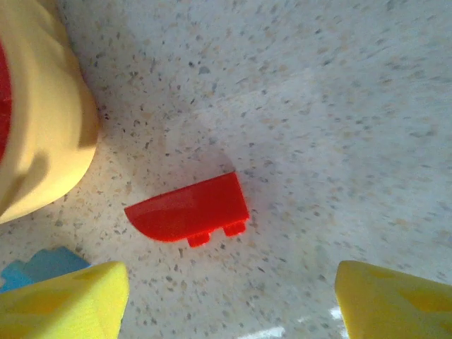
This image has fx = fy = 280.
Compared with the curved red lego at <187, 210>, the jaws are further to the right in the image.
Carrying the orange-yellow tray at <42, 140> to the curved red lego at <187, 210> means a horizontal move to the right in the frame.
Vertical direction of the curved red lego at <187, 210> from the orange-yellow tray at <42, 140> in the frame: down
